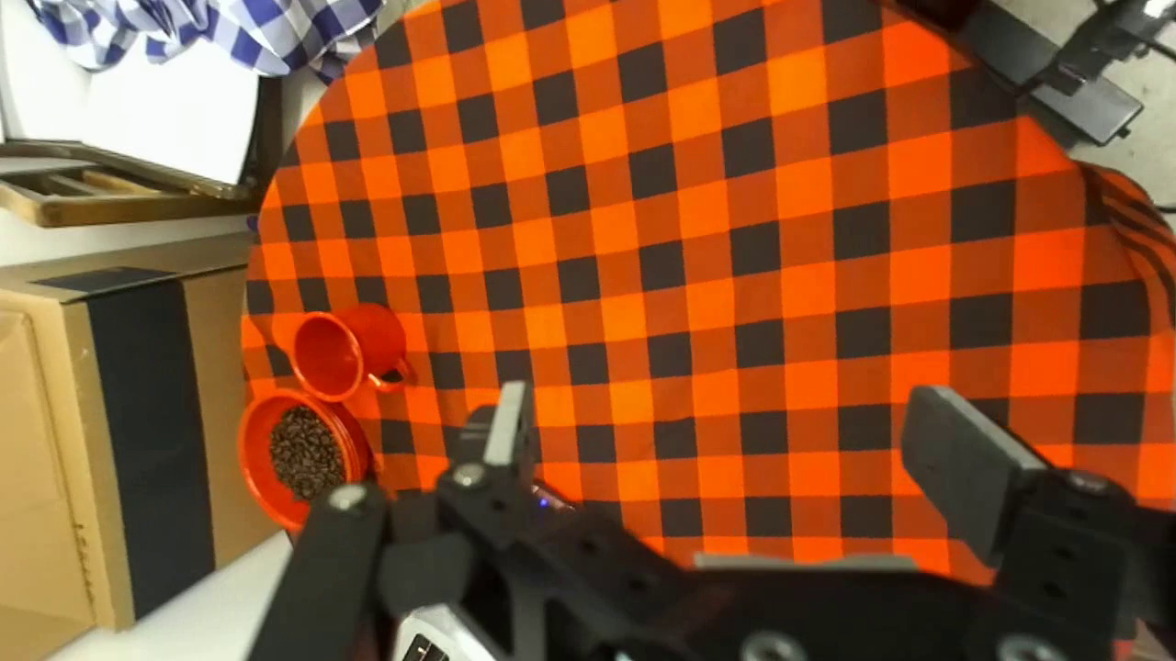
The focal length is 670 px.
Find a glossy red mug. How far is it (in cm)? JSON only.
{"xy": [356, 329], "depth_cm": 65.3}
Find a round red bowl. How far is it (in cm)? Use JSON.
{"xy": [288, 510], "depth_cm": 80.5}
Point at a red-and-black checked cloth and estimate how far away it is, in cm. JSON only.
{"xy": [712, 212], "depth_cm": 56.3}
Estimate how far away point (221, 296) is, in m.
1.18
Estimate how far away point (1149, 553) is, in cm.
11.2
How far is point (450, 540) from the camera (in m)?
0.11
